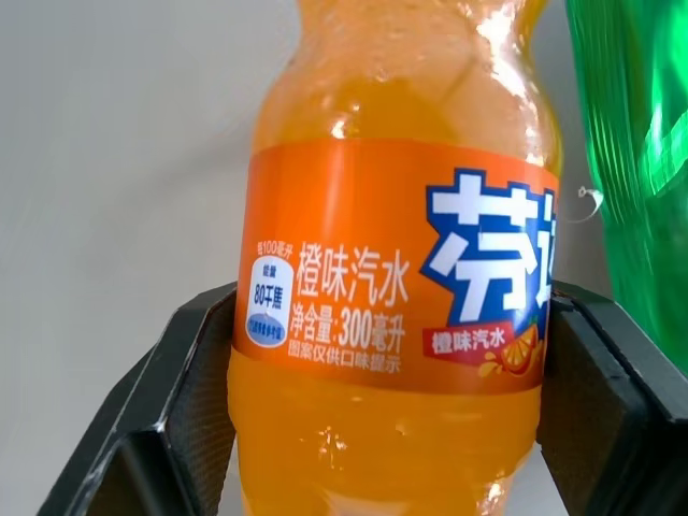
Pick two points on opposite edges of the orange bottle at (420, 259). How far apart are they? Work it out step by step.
True size ≈ 5.2 cm
Edge pixels: (242, 244), (551, 271)
Size in the image = √((551 − 242)² + (271 − 244)²) = 310 px
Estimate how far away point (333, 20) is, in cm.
6.9
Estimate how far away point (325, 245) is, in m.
0.062
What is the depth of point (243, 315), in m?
0.071
